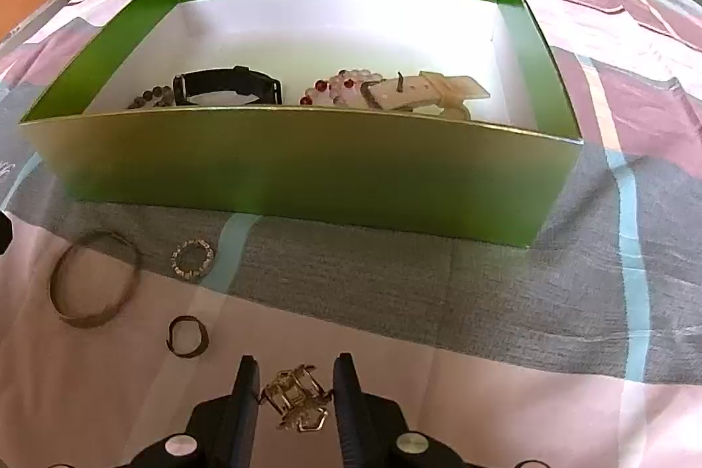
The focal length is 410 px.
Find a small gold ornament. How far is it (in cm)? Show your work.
Pixel: (295, 406)
Edges: (277, 414), (322, 387)
Apparent size = sqrt((322 - 277)**2 + (414 - 387)**2) = 52 px
True size ~ 1.7 cm
Distance = focal length * true size / apparent size = 410 * 1.7 / 52 = 13.4 cm
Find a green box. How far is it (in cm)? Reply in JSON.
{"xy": [303, 163], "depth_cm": 16.3}
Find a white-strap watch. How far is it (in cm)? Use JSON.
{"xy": [426, 91], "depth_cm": 15.7}
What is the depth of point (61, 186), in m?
0.246
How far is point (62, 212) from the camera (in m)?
0.232
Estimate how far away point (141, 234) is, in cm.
21.1
